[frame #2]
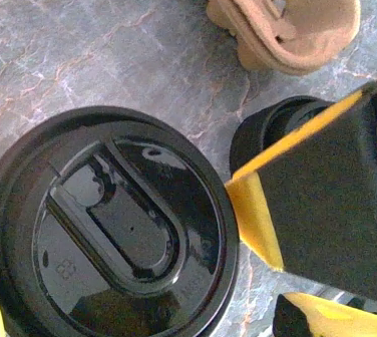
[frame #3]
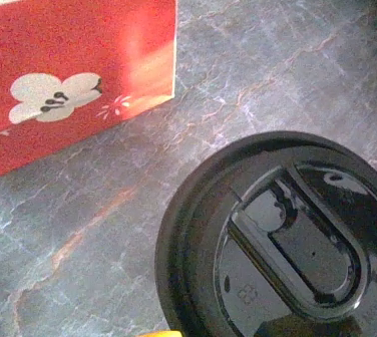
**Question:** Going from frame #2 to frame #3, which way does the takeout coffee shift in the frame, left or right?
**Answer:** right

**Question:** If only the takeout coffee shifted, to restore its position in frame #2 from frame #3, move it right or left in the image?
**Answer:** left

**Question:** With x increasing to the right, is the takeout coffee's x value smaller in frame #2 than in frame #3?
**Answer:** yes

